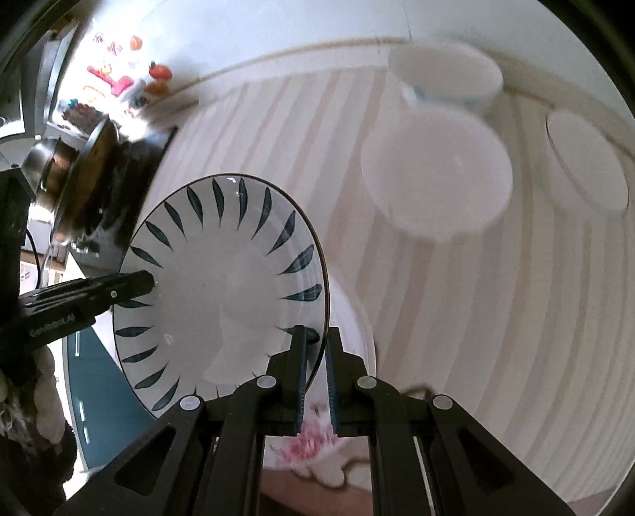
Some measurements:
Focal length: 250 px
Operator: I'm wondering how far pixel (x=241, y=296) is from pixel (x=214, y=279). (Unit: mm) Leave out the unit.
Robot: 25
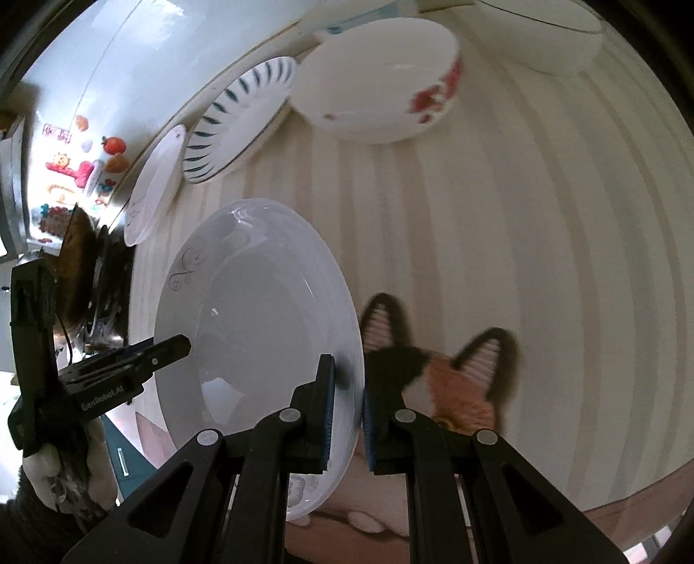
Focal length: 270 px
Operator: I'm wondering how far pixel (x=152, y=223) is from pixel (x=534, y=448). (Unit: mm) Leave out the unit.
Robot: 456
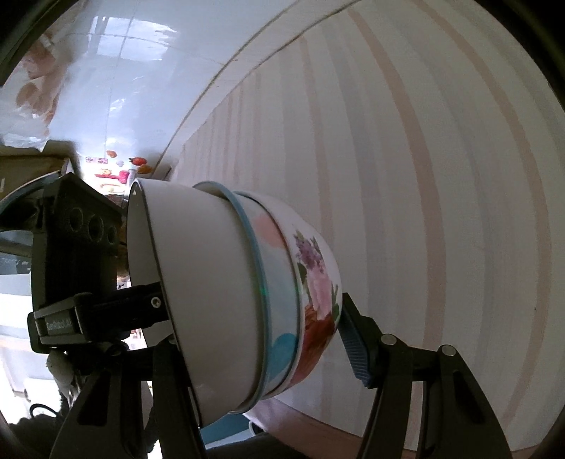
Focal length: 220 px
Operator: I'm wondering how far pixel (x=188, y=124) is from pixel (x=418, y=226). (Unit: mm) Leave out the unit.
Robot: 484
